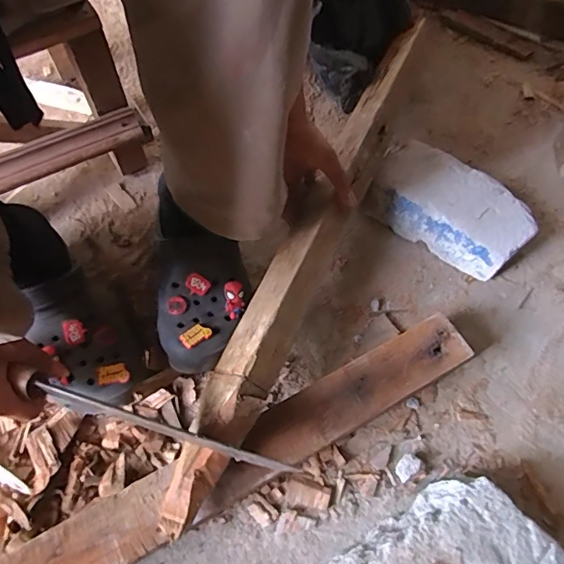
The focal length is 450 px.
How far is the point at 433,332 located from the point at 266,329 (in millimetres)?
197

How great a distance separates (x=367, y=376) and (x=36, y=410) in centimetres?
32.6

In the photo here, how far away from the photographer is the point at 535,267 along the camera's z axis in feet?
1.97

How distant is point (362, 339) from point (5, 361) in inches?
14.55

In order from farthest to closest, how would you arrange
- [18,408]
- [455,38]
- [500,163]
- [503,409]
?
[455,38] → [500,163] → [503,409] → [18,408]

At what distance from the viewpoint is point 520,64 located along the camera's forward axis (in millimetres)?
786

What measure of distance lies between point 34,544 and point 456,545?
0.37m

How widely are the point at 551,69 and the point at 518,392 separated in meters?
0.58

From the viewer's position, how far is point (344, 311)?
566 millimetres

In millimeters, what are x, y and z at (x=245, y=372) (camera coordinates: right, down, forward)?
(-33, 84, 422)

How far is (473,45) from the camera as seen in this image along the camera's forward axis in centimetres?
80.8

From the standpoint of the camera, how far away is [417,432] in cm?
50.1

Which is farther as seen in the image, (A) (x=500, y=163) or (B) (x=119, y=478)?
(A) (x=500, y=163)

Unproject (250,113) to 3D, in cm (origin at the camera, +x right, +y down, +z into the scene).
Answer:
(-2.0, -10.7, 28.8)

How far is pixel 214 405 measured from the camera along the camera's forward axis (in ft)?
1.39

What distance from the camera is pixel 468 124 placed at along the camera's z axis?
731mm

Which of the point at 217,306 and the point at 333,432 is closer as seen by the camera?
the point at 333,432

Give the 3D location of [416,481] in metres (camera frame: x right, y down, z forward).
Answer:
(0.140, 0.207, 0.473)

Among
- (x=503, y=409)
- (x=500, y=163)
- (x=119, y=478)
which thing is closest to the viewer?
(x=119, y=478)

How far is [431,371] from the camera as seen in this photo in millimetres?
493

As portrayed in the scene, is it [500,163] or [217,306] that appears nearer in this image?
[217,306]

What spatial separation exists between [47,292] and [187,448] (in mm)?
216

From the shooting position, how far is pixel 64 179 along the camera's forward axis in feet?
2.09
